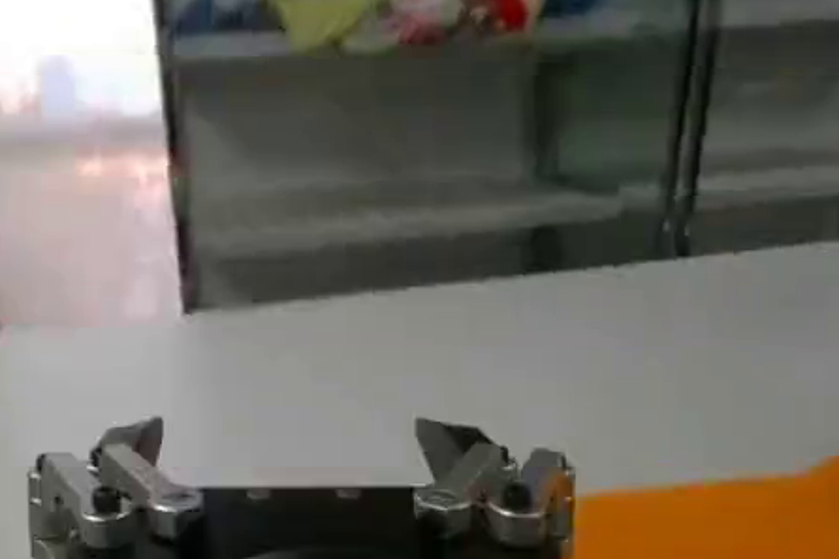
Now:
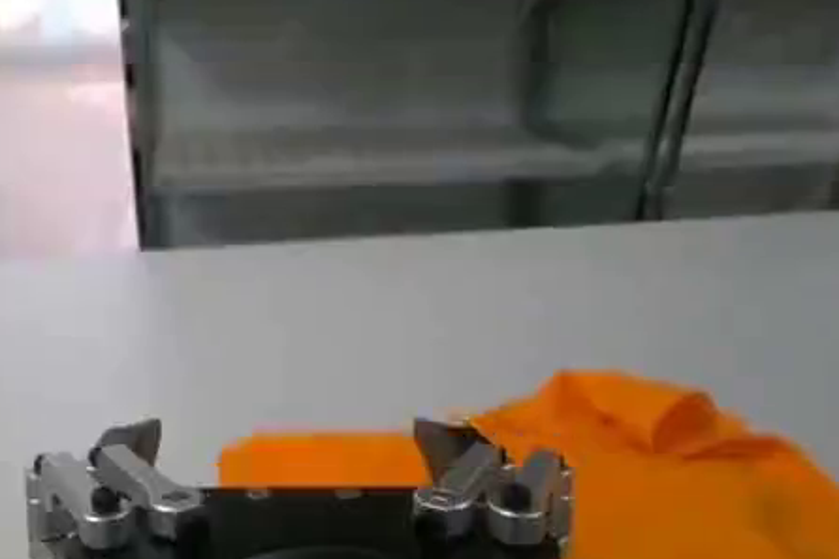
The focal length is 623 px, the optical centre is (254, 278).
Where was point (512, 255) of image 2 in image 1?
[571, 295]
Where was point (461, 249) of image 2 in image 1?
[522, 292]
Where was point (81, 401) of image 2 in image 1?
[210, 448]
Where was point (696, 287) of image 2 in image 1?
[756, 314]
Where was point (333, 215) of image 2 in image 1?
[361, 272]
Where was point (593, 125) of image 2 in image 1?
[608, 172]
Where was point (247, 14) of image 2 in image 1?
[270, 87]
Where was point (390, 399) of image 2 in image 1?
[499, 430]
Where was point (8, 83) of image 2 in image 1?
[42, 163]
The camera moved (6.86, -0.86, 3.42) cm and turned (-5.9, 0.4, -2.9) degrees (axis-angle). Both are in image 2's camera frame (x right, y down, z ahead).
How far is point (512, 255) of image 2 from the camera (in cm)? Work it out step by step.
Match in image 1: (571, 295)
Lens distortion: small
With the camera's turn undone = (571, 295) rotated by (5.9, -0.4, 2.9) degrees = (566, 247)
Parallax in x = 566 - 512 = 54 px
Pixels from centre = 566 - 254 = 312 px
Depth = (focal length * move right - pixels from centre * move ahead) / parallax = (623 * 6.86 - 312 * 3.42) / 54 = (4273.78 - 1067.04) / 54 = 3206.74 / 54 = 59.4 cm
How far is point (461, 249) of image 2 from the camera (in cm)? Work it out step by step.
Match in image 1: (522, 292)
Lens distortion: small
With the camera's turn undone = (522, 292) rotated by (5.9, -0.4, 2.9) degrees = (518, 241)
Parallax in x = 518 - 461 = 57 px
Pixels from centre = 518 - 254 = 264 px
Depth = (focal length * move right - pixels from centre * move ahead) / parallax = (623 * 6.86 - 264 * 3.42) / 57 = (4273.78 - 902.88) / 57 = 3370.9 / 57 = 59.1 cm
